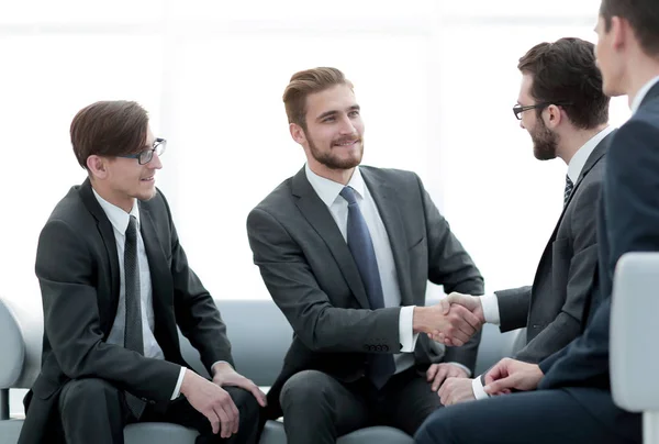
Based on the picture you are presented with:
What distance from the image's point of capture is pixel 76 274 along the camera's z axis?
3.17 m

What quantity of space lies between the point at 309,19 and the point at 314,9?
0.23ft

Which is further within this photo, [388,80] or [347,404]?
[388,80]

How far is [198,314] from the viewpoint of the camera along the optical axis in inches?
140

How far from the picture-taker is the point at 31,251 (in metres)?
5.73

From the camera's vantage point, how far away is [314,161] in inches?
140

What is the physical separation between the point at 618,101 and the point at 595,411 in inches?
149

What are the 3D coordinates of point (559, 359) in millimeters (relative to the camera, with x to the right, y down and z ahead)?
(518, 310, 2217)

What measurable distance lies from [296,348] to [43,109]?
3.07m

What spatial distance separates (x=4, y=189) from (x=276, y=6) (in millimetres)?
1923

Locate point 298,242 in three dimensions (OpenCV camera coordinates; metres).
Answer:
(-0.11, 0.07, 3.39)

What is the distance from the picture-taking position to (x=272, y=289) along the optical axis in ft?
11.2

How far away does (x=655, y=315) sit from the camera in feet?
6.07

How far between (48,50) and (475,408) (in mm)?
4401

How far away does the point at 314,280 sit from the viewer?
3.35 m

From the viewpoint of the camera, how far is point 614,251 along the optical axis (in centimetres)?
196

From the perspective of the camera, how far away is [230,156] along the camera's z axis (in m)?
5.77

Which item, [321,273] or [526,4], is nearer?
[321,273]

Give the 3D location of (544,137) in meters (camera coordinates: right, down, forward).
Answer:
(0.66, -0.26, 3.01)

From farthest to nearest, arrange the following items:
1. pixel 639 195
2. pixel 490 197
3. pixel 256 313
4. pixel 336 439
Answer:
pixel 490 197 → pixel 256 313 → pixel 336 439 → pixel 639 195

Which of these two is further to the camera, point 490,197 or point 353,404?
point 490,197

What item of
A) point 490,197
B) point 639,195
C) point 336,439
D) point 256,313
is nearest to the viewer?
point 639,195

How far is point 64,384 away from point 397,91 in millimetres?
3106
